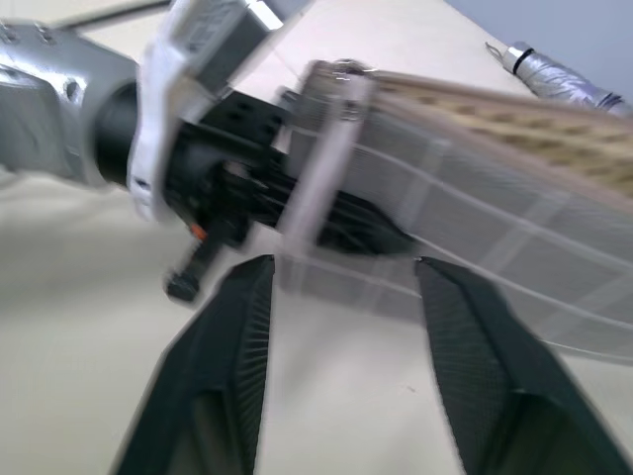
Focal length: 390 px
(1) Checking: how far is the surface at (590, 230) from my camera right now?
Solution: approximately 15.2 cm
(2) Depth ordering question: the surface at (241, 155) in front of the surface at (358, 407) relative to the camera?
Solution: yep
(3) Tell me how far into the scene the surface at (252, 49) sits, measured from the camera.
Solution: approximately 13.4 cm
